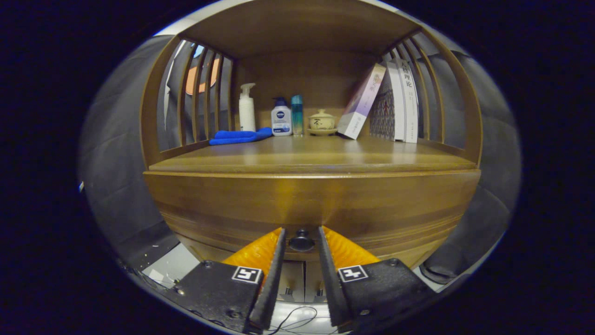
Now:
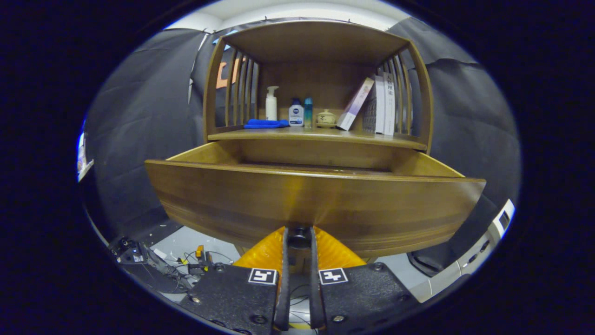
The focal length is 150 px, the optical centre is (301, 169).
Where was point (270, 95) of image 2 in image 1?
[245, 95]
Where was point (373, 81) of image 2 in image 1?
[384, 68]
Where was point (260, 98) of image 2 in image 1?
[234, 103]
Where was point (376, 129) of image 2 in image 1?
[395, 135]
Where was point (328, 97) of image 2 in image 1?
[323, 94]
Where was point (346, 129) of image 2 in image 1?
[353, 137]
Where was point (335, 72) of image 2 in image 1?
[330, 62]
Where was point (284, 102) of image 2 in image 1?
[264, 104]
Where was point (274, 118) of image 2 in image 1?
[251, 126]
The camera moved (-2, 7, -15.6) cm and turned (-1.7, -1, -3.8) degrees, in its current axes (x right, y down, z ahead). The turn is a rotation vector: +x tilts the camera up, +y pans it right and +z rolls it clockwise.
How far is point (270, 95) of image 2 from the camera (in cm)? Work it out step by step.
Same point in image 1: (245, 95)
Lens distortion: too large to triangulate
Depth by eye ≈ 50.9 cm
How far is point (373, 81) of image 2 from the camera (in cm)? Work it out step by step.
Same point in image 1: (384, 68)
Lens distortion: too large to triangulate
Depth by eye ≈ 37.2 cm
